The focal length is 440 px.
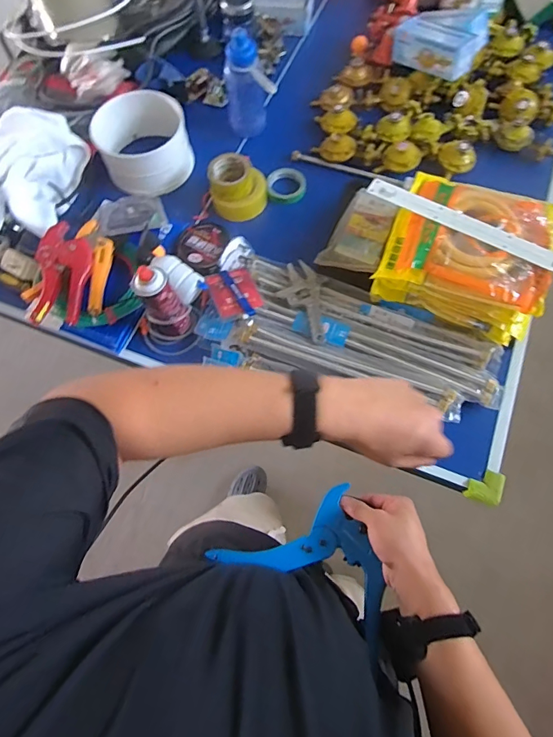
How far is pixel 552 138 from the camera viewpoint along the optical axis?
3.457ft

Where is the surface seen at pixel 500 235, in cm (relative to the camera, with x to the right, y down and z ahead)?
(39.3, -23.4, 76.4)

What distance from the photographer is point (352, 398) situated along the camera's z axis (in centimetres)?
39.0

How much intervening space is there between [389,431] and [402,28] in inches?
45.36

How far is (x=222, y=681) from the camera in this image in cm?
28.8

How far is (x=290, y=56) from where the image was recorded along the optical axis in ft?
4.078

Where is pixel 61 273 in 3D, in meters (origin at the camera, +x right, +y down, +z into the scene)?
(-0.437, -0.194, 0.883)

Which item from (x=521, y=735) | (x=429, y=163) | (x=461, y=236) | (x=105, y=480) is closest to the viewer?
(x=105, y=480)

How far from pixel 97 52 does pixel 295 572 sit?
1.297 meters

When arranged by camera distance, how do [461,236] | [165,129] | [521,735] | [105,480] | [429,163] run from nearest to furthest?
[105,480], [521,735], [461,236], [429,163], [165,129]

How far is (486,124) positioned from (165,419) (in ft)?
3.634

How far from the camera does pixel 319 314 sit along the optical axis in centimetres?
87.6

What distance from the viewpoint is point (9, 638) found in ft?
0.778

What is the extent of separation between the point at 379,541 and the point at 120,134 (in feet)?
3.609

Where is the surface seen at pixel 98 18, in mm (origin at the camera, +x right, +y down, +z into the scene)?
(-465, -915, 1136)

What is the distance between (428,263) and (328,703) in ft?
2.166

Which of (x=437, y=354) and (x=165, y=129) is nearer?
(x=437, y=354)

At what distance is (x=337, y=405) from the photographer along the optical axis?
38.1 cm

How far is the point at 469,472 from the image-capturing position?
2.565 ft

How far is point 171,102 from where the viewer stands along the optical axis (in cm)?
101.8

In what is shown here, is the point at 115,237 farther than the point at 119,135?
No

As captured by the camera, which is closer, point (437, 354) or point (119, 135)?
point (437, 354)

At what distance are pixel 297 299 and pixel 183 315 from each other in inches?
9.14
